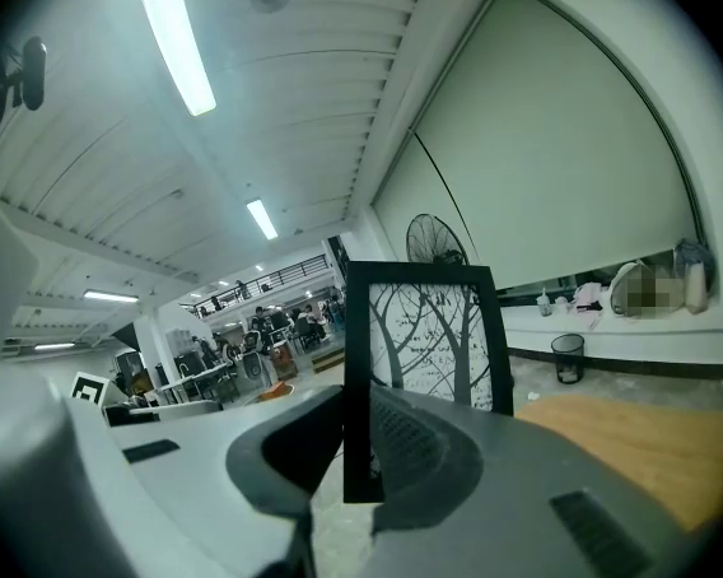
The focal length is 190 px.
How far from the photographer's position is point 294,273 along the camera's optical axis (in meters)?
6.636

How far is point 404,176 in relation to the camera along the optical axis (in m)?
2.269

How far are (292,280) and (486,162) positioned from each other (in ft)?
20.856

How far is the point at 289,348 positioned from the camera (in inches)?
142.88

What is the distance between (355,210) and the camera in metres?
3.614

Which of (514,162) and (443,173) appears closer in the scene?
(514,162)

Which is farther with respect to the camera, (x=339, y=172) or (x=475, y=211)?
(x=339, y=172)

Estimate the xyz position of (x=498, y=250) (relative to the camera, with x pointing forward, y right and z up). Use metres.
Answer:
(1.487, 1.208, 0.347)

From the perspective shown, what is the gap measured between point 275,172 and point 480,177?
7.320 feet

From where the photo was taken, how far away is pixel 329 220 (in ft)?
13.139

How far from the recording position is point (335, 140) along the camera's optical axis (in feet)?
6.470

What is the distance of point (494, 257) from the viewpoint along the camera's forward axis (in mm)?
1553

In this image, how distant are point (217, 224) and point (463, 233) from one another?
10.569 ft

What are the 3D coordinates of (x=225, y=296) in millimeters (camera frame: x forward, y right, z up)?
(6187, -4984, -238)

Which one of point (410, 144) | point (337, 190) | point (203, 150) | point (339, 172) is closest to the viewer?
point (203, 150)

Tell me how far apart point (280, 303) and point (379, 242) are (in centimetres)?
461.2

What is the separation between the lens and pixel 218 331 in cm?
602.2

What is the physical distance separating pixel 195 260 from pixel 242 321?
3932mm

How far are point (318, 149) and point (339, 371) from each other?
3193 millimetres

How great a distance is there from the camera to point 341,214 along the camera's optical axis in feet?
13.065

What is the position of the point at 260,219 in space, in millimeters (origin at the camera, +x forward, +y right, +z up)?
(2284, -1328, 923)

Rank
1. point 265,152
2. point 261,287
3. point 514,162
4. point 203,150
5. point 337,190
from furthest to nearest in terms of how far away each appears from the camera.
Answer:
point 261,287, point 337,190, point 265,152, point 203,150, point 514,162

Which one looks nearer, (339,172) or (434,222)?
(434,222)
